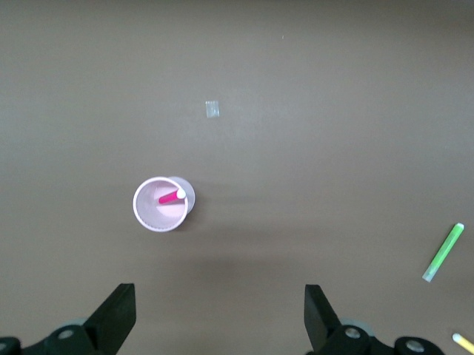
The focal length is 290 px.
| end effector lateral offset to the pink marker (inches) | left: 3.4 |
| remaining TCP advance to the pink marker (inches) | 11.9 |
| EE vertical move in image to aim at the pink marker | up |
